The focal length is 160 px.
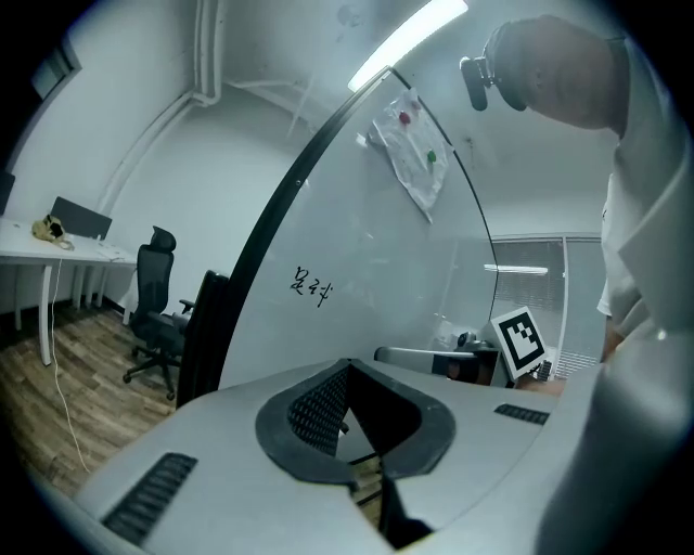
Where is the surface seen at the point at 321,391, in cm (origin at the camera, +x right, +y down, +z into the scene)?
(-1.3, 5.8, 7.5)

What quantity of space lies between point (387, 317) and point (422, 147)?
35.6 cm

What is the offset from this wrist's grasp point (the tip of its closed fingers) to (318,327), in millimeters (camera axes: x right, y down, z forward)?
(-41, 3, 74)

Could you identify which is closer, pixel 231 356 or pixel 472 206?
pixel 231 356

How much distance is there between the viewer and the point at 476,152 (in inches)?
61.31

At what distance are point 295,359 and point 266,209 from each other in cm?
16.3

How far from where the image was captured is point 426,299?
31.4cm

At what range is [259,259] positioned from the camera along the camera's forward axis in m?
0.143

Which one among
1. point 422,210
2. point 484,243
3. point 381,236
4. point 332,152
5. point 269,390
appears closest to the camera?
point 269,390

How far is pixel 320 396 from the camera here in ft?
0.239

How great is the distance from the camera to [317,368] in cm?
9.4

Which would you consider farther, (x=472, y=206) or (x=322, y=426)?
(x=472, y=206)

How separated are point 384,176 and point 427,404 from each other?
0.269 m

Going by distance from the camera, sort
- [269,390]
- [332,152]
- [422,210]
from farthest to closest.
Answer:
[422,210]
[332,152]
[269,390]

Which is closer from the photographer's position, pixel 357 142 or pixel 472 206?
pixel 357 142

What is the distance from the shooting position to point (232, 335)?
0.436 feet

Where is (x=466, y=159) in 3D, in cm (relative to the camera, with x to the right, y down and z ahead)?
(174.3, -174.6, 174.2)

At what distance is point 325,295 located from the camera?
186 mm

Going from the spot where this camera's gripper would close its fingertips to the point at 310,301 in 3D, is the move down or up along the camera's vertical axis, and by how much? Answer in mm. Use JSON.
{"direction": "up", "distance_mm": 29}

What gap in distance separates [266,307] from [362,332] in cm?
13.4

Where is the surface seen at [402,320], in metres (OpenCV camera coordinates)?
(0.098, 0.071, 0.274)

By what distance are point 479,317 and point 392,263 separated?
28.13 inches

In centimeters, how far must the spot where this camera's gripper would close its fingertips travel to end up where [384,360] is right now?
7.9

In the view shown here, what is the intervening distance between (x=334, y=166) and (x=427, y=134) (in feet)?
1.036

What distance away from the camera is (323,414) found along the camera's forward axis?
7.4 cm

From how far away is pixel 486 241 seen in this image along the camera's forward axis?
24.06 inches

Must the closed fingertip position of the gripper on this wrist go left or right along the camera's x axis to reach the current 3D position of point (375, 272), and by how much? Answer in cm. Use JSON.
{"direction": "right", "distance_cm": 3.3}
